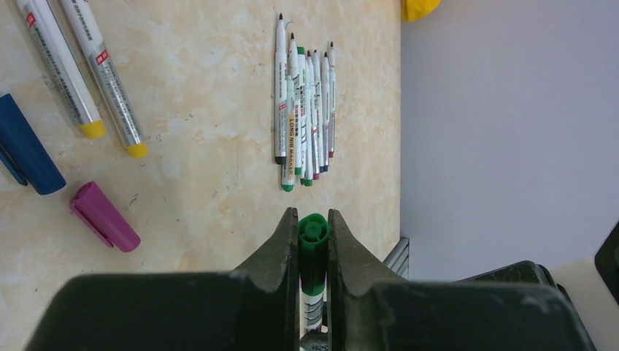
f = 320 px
Query: What's the range from the camera to the magenta cap located at (91, 206)? [inches] Round it. Number only.
Result: 6
Query: If I'm looking through this camera, how far away is the blue cap located at (24, 157)? [inches] Round it. Number only.
Result: 5
